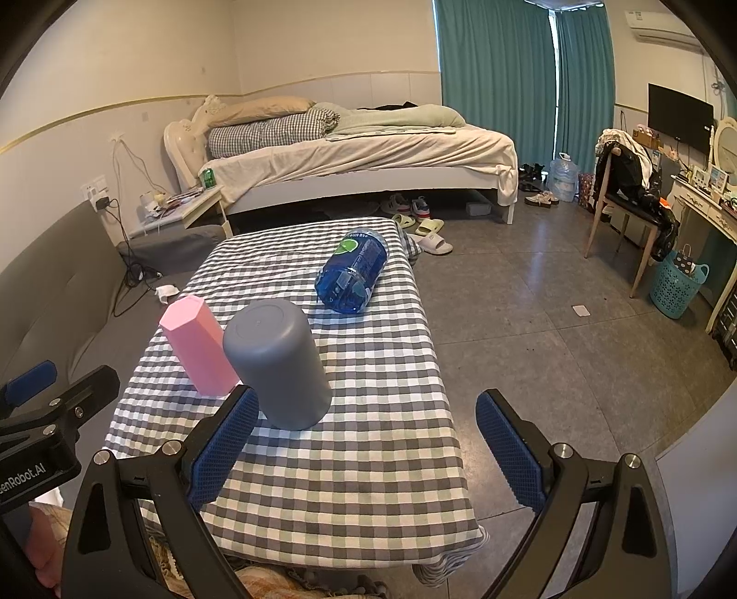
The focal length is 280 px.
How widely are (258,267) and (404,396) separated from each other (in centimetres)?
34.8

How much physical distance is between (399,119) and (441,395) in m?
2.123

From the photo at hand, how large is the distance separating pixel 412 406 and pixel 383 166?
61.44 inches

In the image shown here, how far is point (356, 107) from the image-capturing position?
2490 mm

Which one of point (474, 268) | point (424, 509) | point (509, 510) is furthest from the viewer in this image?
point (474, 268)

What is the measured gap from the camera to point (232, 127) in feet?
4.868

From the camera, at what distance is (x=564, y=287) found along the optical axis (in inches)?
45.87

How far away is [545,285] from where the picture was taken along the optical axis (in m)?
1.187

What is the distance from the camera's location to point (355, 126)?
1.767 meters

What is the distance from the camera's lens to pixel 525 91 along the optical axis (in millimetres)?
2280

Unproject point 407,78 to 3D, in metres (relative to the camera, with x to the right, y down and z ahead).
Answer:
(0.433, -2.485, 2.292)

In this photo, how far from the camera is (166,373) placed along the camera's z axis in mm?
295

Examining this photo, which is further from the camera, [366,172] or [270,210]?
[270,210]

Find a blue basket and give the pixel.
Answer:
(677, 286)

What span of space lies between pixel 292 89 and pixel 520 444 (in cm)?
337.9

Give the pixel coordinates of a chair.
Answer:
(631,198)

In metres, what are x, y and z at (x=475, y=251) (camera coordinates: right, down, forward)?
(0.587, -0.315, 1.456)

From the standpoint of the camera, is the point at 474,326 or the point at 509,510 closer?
the point at 509,510

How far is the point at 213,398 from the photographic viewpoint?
0.269 m
